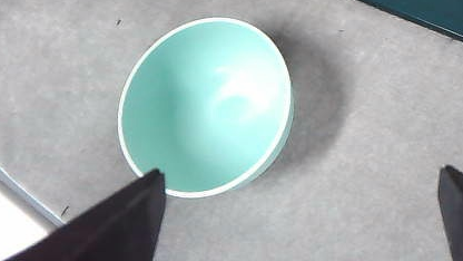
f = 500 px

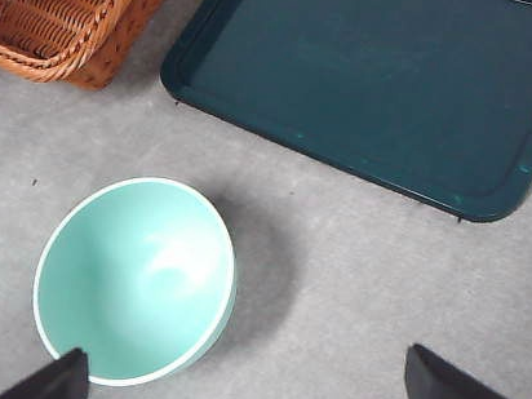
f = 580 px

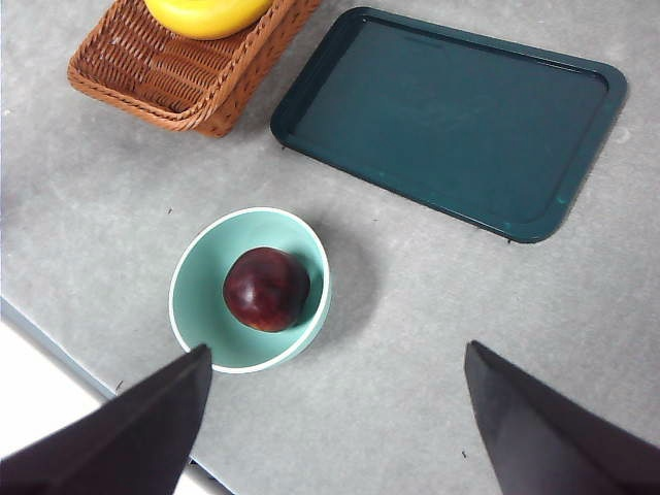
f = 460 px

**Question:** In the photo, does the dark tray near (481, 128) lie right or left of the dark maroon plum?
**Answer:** right

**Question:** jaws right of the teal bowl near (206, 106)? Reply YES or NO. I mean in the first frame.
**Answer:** YES

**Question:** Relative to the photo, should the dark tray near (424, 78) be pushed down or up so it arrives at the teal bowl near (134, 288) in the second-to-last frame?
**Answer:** down

